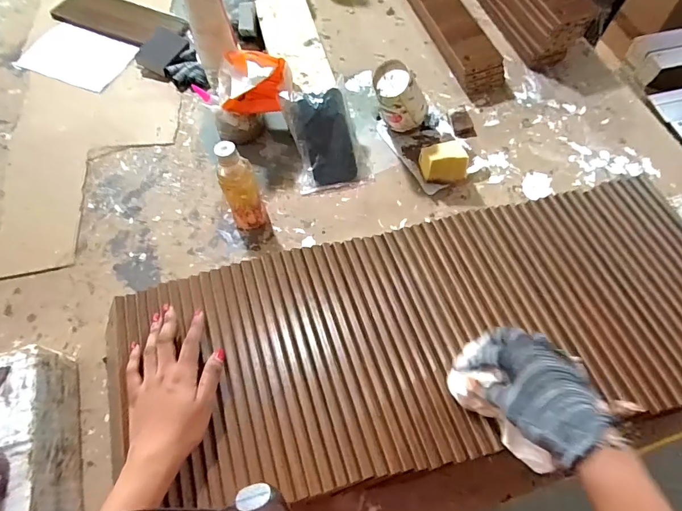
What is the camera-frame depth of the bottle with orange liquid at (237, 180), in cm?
65.5
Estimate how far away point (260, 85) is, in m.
0.708
